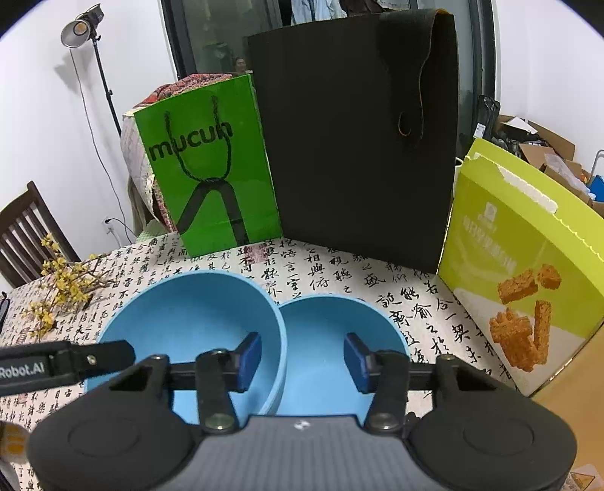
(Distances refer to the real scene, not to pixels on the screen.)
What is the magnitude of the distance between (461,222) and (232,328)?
26.8cm

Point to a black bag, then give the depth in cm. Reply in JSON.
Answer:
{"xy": [359, 132], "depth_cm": 29.3}

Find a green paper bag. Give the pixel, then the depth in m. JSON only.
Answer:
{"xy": [211, 170], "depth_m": 0.383}

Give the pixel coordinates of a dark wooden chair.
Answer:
[26,234]

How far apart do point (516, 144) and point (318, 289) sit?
2.195 m

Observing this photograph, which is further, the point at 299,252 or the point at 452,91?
the point at 299,252

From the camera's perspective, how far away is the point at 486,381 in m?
0.068

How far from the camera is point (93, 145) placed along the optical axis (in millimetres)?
1268

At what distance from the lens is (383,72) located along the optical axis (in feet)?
0.753

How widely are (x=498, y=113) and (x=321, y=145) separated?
2262 millimetres

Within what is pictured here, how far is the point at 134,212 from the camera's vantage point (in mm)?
1123

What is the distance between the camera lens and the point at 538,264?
0.597 feet

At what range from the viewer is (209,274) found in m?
0.206

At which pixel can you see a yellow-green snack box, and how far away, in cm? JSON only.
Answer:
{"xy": [520, 272], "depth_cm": 20.7}

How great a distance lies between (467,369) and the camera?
0.252 ft

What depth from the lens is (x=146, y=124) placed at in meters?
0.318

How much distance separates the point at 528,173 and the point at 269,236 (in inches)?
15.72

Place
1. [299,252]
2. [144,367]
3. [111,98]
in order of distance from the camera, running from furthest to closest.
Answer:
1. [111,98]
2. [299,252]
3. [144,367]

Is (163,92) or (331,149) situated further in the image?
(163,92)

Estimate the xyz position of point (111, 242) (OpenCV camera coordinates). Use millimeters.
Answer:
(-1196, -191, 1447)

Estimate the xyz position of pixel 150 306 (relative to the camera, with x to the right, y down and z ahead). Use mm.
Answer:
(-121, 26, 198)
